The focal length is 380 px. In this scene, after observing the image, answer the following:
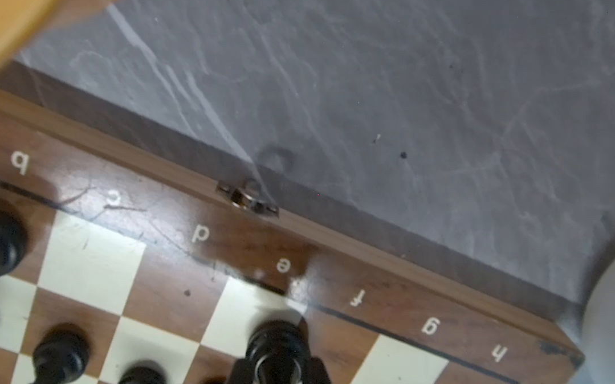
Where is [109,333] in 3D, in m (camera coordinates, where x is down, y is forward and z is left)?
(0.040, 0.118, 0.062)

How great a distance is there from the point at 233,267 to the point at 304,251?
0.021 metres

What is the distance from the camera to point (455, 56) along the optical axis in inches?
4.38

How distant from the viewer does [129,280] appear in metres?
0.112

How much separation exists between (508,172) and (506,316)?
0.147 feet

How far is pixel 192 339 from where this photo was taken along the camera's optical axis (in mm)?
121

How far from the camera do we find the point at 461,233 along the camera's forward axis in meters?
0.134

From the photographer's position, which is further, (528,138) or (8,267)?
(528,138)

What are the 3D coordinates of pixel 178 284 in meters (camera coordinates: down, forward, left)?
(0.025, 0.114, 0.039)

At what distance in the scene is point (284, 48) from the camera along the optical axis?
4.15 inches

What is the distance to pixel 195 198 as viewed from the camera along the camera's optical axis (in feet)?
0.342

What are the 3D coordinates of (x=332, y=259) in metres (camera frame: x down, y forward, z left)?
(0.018, 0.115, -0.007)

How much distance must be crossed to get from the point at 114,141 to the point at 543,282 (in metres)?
0.150

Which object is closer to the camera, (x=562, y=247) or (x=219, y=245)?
(x=219, y=245)

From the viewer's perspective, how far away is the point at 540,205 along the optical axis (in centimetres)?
13.3

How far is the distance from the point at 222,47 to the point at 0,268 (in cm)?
8.2

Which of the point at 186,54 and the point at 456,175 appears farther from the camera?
the point at 456,175

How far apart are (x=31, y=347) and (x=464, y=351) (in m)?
0.137

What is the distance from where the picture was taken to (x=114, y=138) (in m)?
0.109

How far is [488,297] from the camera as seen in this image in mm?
142

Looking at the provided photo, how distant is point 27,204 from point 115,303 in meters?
0.036
